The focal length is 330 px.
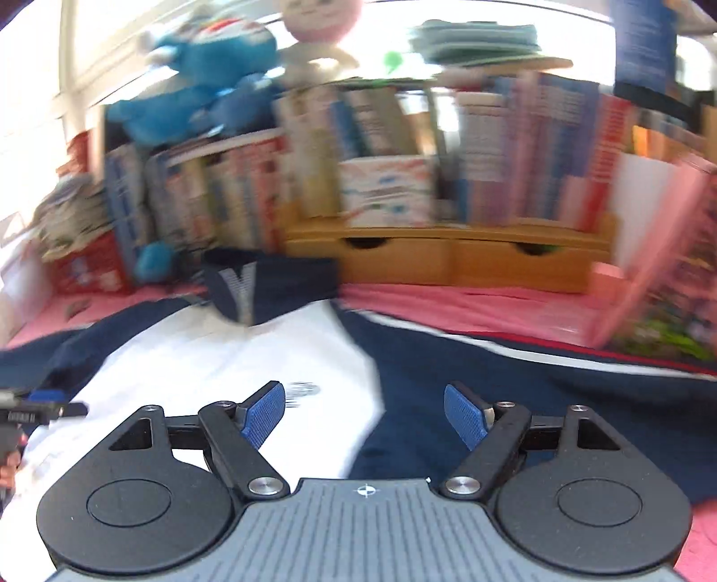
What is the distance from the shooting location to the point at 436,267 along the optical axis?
17.99 inches

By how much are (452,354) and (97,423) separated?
392mm

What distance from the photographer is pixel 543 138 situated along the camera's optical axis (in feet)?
1.207

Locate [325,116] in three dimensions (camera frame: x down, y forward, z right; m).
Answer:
(-0.287, 0.440, -0.061)

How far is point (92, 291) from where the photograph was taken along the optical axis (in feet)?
1.900

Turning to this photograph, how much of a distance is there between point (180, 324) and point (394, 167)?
359mm

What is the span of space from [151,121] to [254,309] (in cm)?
39.0

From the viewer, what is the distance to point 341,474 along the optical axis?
8.73 inches

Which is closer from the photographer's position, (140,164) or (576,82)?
(576,82)

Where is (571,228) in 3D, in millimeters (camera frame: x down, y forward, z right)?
(-118, 419, 301)

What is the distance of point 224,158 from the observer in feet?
1.532

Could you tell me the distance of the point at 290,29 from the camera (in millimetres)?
390

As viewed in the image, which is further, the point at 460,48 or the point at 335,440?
the point at 460,48

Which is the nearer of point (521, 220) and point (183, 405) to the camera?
point (183, 405)

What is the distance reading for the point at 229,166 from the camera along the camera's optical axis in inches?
18.64

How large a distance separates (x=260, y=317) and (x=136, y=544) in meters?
0.365

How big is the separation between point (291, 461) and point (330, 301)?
0.759 ft

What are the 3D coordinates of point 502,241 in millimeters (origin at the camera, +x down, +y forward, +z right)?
(-91, 419, 182)

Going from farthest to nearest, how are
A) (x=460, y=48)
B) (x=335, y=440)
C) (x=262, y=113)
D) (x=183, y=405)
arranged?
1. (x=262, y=113)
2. (x=460, y=48)
3. (x=183, y=405)
4. (x=335, y=440)

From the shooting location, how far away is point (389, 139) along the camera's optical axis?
1.466 ft

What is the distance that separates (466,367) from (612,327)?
0.182 meters

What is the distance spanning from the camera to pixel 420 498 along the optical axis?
5.3cm

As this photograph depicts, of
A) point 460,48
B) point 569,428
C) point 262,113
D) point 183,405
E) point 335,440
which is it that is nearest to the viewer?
point 569,428
